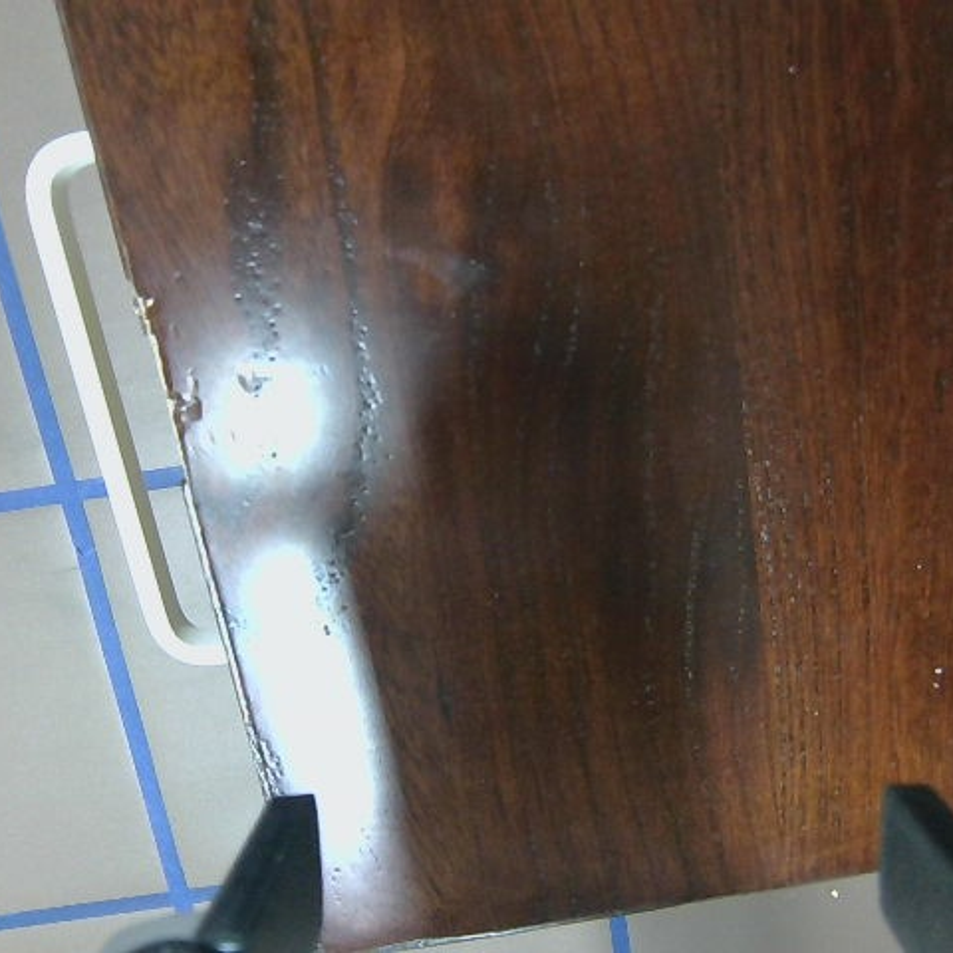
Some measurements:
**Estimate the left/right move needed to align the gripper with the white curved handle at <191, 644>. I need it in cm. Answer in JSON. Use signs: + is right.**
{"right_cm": -12.1}

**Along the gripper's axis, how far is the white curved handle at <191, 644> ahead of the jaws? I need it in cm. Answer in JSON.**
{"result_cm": 14.0}

